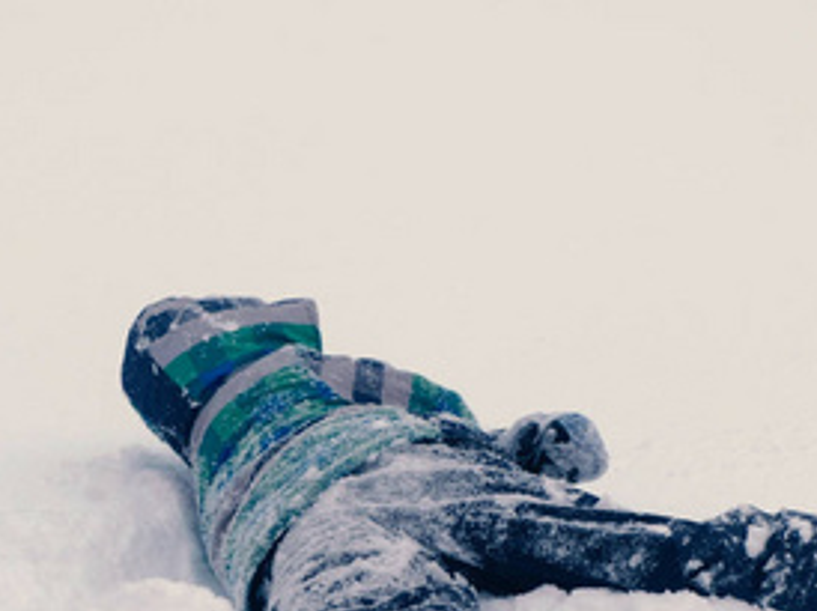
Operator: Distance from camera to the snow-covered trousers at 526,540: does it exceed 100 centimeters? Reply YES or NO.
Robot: YES
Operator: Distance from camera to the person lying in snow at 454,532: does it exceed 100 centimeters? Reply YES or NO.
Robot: YES
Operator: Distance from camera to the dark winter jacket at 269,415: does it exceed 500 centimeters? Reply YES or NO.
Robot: NO
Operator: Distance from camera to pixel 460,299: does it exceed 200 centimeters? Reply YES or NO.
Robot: YES
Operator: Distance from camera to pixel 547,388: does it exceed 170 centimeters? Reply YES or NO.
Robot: YES
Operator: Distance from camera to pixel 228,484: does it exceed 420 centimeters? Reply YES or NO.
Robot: NO
